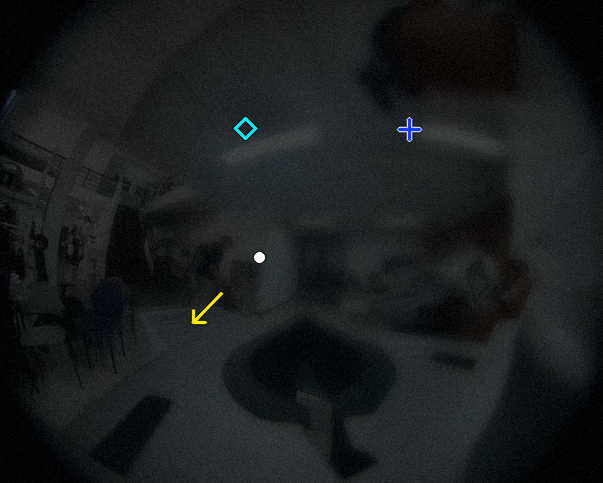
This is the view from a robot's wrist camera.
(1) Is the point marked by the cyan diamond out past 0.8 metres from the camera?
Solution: Yes
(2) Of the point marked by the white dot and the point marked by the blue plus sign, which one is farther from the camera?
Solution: The point marked by the white dot
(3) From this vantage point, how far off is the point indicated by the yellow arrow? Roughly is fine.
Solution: 0.6 metres
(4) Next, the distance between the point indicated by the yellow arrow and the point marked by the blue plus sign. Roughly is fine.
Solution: 2.7 metres
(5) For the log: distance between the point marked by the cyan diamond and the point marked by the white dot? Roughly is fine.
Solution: 2.7 metres
